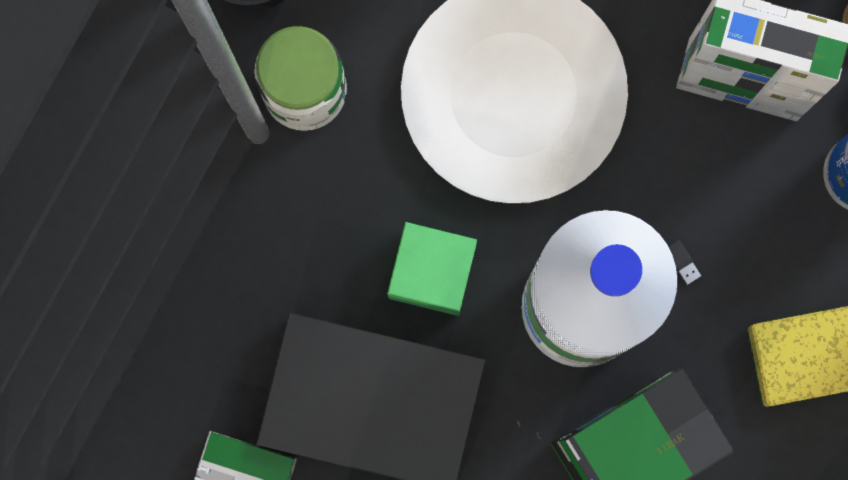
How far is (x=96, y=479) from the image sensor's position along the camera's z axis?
1.623 m

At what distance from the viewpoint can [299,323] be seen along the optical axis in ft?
5.222

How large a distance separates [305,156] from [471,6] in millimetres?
164

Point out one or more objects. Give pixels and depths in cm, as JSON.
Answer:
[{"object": "jar", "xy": [301, 78], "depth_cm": 155.2}, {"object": "box", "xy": [764, 57], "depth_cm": 147.8}]

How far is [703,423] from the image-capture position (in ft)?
4.765

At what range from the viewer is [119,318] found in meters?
1.492

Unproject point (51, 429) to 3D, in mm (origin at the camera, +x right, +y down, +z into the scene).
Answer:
(-247, 125, 1485)

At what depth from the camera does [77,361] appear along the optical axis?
1489 millimetres

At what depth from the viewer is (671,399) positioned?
1454 millimetres

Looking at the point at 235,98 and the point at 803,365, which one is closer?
the point at 235,98

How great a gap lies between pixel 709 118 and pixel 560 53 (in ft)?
0.392

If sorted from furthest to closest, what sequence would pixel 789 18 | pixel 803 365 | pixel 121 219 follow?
pixel 803 365
pixel 789 18
pixel 121 219

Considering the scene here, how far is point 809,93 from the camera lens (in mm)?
1539

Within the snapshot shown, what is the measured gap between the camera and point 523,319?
5.343ft

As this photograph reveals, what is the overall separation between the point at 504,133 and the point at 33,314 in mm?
508

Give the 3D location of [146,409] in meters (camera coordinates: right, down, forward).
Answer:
(-0.201, 0.123, 1.628)

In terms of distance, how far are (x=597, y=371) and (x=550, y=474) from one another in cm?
8.2
